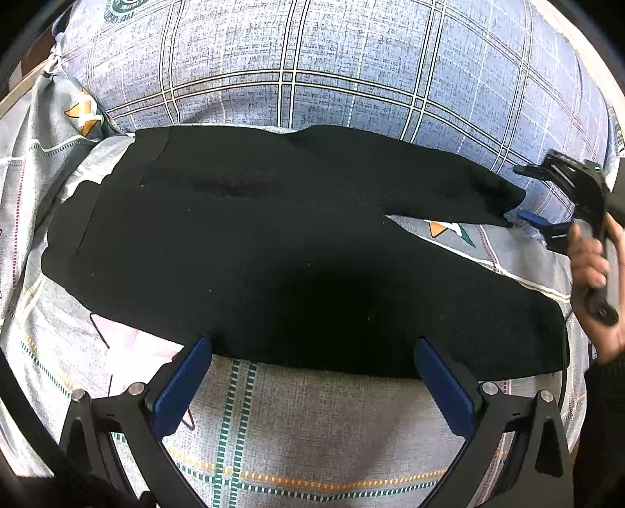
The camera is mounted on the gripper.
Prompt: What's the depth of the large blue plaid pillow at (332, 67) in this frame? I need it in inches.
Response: 9.0 inches.

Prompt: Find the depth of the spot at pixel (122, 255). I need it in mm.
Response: 153 millimeters.

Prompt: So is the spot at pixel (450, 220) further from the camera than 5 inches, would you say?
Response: Yes.

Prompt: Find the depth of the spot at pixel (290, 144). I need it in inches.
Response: 10.1 inches.

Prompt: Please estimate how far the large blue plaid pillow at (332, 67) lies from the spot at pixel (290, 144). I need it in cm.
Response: 12.9 centimeters.

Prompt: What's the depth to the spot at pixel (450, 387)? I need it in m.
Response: 0.075 meters.

